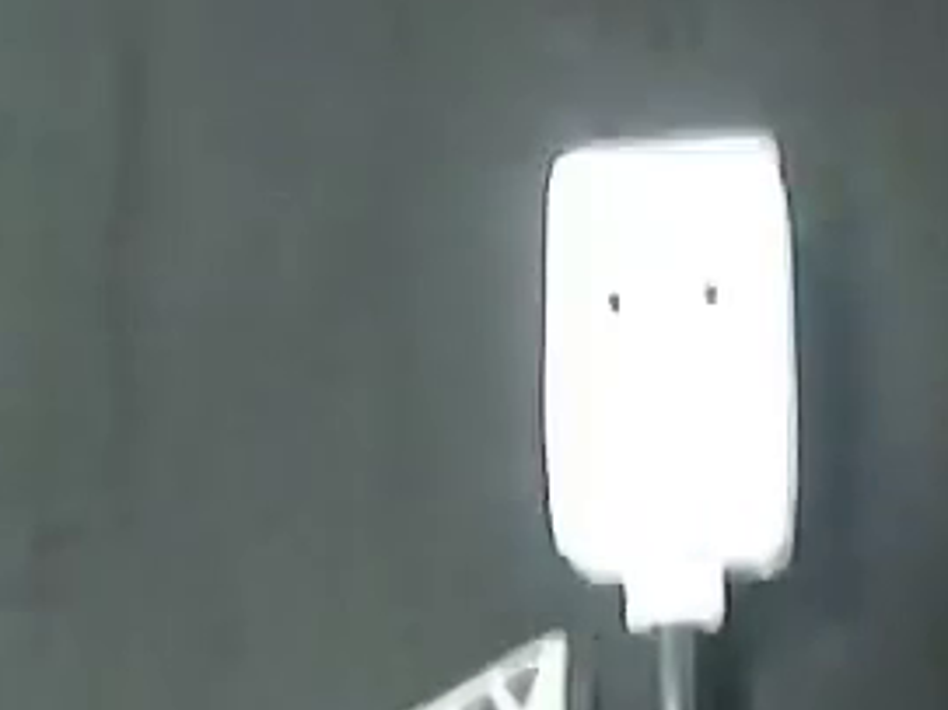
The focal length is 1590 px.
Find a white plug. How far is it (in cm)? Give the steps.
Pixel: (669, 372)
Opposite edges: (669, 138), (669, 624)
Size in pixels = 624 - 138 = 486 px
Actual size ≈ 6.1 cm
Distance from the camera = focal length × actual size / size in pixels = 1590 × 6.1 / 486 = 20.0 cm
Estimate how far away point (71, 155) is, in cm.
23.1
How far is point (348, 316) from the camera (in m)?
0.216
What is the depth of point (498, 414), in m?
0.208
